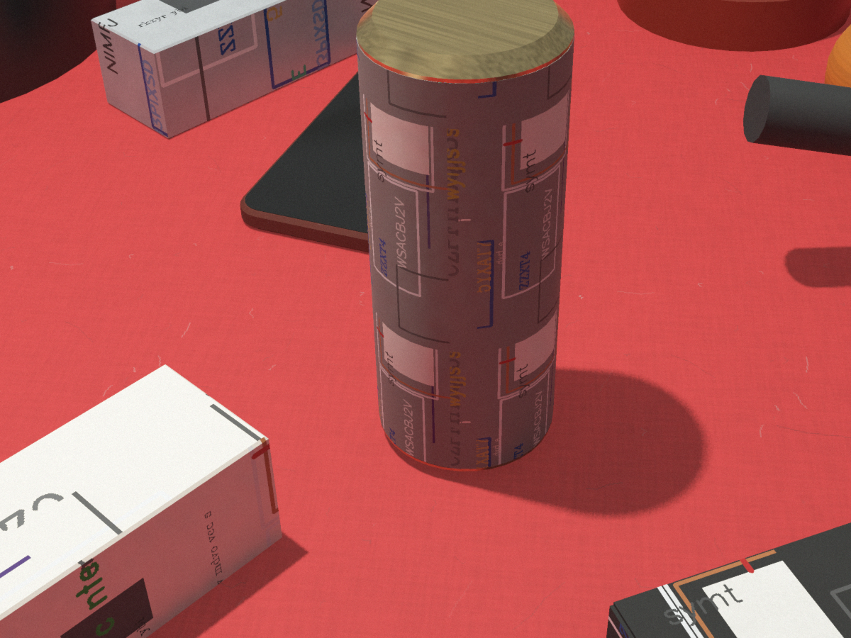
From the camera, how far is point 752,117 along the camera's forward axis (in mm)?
406

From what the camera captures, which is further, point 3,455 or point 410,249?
point 3,455

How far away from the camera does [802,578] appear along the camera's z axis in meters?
0.312

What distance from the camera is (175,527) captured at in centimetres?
31.4

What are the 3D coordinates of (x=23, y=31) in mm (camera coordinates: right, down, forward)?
(-174, -124, 544)

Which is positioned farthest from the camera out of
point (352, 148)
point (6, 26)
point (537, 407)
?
point (6, 26)

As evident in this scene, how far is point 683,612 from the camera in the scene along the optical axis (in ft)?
1.001

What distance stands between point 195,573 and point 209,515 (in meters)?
0.018

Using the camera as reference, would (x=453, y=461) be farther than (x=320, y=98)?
No

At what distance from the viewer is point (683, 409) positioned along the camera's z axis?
0.389m

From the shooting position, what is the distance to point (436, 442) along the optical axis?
360mm

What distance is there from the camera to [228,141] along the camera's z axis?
0.522m

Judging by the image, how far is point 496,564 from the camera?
342mm

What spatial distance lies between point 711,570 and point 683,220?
0.186 metres

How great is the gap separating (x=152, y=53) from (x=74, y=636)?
0.269 metres

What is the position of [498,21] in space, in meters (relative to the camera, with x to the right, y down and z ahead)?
(0.017, -0.071, 0.300)

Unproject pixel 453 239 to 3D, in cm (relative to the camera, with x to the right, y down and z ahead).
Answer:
(0.7, -2.0, 31.4)

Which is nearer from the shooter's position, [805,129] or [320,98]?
[805,129]

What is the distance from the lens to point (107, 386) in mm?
403

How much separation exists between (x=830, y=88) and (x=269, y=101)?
9.74 inches

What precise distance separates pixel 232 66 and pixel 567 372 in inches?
8.59

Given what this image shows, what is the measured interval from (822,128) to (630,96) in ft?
0.516

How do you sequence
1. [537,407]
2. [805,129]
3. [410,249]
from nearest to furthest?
1. [410,249]
2. [537,407]
3. [805,129]
